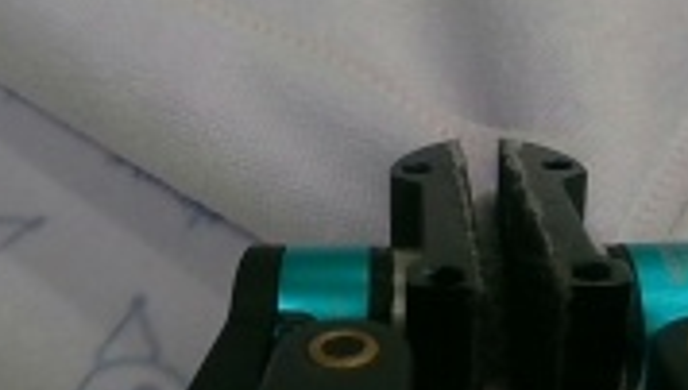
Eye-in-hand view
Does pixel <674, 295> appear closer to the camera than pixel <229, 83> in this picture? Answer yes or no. yes
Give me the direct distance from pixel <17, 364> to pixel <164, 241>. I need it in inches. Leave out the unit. 1.1
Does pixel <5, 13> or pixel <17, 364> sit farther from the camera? pixel <5, 13>
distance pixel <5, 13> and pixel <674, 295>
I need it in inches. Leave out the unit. 5.0
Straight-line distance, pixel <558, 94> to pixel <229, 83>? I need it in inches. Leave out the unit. 2.1
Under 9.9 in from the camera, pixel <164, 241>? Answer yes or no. yes
